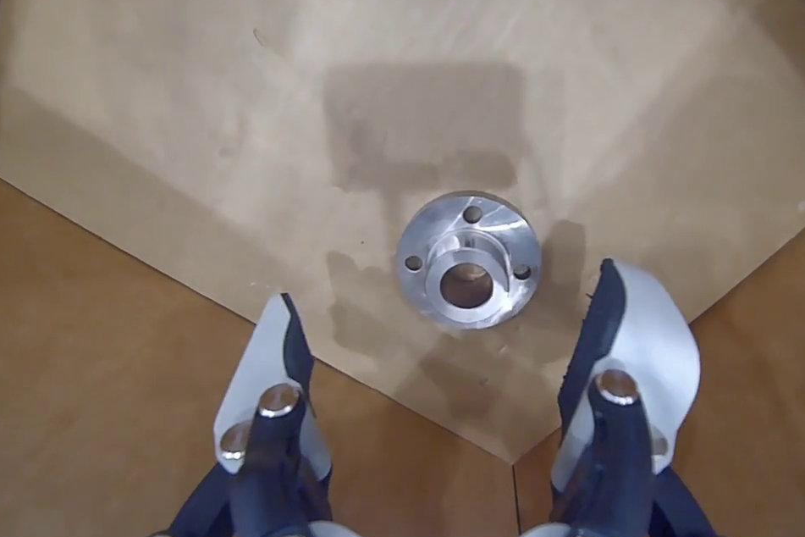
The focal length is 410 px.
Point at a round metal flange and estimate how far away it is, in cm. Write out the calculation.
Position in the image: (471, 268)
Edges: (396, 260), (540, 260)
Size in the image = 540 - 396 = 144 px
Real size ~ 5.5 cm
Depth = focal length * real size / size in the image = 410 * 5.5 / 144 = 15.7 cm
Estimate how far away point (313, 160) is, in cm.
14.8
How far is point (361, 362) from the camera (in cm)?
19.2
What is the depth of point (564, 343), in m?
0.181
